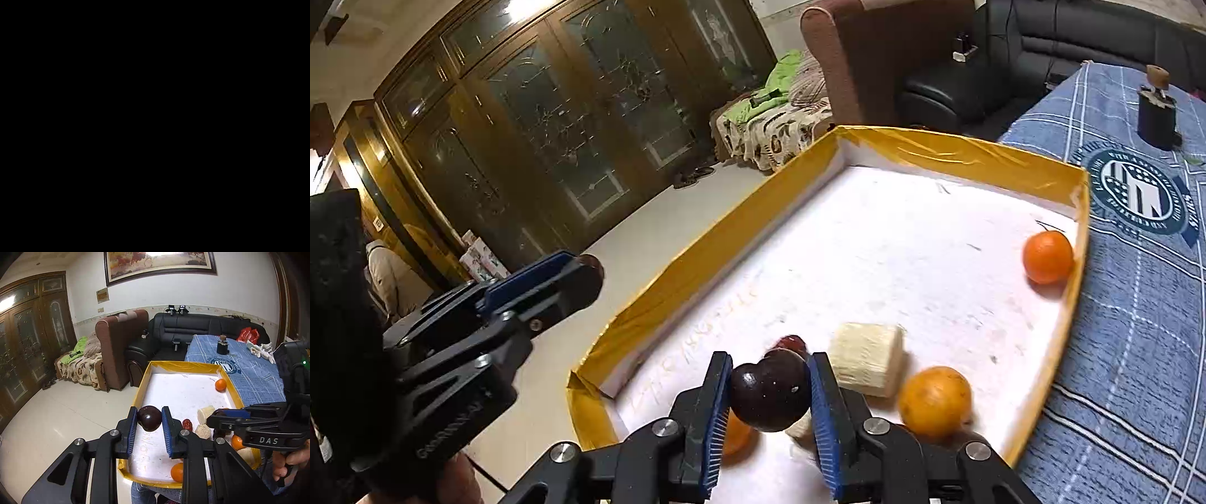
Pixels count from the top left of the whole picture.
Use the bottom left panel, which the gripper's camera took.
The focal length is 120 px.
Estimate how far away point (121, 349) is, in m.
1.330
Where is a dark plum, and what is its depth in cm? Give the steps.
Location: (149, 418)
Edges: (148, 405), (151, 432)
Size in the image = √((151 − 148)² + (432 − 405)²) = 27 px
Real size ≈ 2.8 cm
Depth = focal length × real size ÷ size in the image = 120 × 2.8 ÷ 27 = 12.4 cm
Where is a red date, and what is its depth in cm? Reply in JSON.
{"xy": [187, 424], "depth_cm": 20.3}
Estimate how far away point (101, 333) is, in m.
1.124
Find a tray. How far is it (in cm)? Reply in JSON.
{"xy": [186, 366], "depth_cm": 36.0}
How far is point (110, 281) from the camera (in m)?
1.597
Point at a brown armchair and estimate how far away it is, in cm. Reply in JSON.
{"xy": [120, 345], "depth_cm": 130.3}
